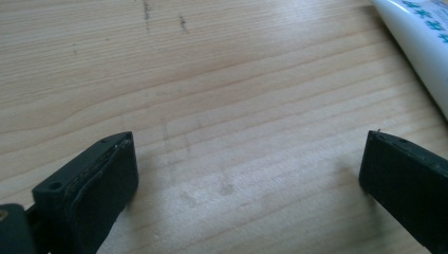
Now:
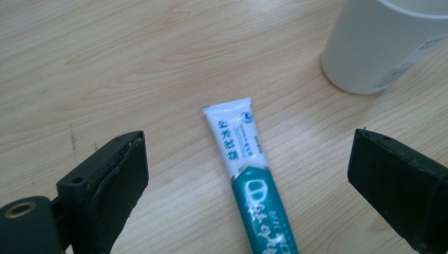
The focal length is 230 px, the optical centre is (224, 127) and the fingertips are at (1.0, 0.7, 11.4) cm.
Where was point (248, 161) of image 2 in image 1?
out of view
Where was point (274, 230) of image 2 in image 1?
out of view
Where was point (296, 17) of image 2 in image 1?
out of view
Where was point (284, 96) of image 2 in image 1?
out of view
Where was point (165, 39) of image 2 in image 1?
out of view
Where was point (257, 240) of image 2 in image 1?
out of view
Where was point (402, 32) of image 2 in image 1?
out of view
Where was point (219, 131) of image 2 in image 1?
[408, 12]
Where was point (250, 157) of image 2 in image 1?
out of view
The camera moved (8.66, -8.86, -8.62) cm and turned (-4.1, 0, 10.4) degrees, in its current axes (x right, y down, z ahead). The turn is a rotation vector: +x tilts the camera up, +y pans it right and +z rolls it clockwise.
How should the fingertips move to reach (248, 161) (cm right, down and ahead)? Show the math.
Match in image 1: out of view, so can't triangulate
Estimated depth ≈ 18.7 cm
Right of the camera = (x - centre x) · depth / focal length = (248 - 224) · 18.7 / 230 = 2.0 cm
Down from the camera = (y - centre y) · depth / focal length = (161 - 127) · 18.7 / 230 = 2.8 cm
Offset = (right, down, depth) - fingertips = (2.0, 2.8, 18.7) - (1.0, 0.7, 11.4) = (1.0, 2.1, 7.3) cm
Between the fingers? no
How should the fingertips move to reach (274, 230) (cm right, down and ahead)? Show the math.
Match in image 1: out of view, so can't triangulate
Estimated depth ≈ 16.2 cm
Right of the camera = (x - centre x) · depth / focal length = (274 - 224) · 16.2 / 230 = 3.5 cm
Down from the camera = (y - centre y) · depth / focal length = (230 - 127) · 16.2 / 230 = 7.3 cm
Offset = (right, down, depth) - fingertips = (3.5, 7.3, 16.2) - (1.0, 0.7, 11.4) = (2.5, 6.6, 4.8) cm
Between the fingers? no
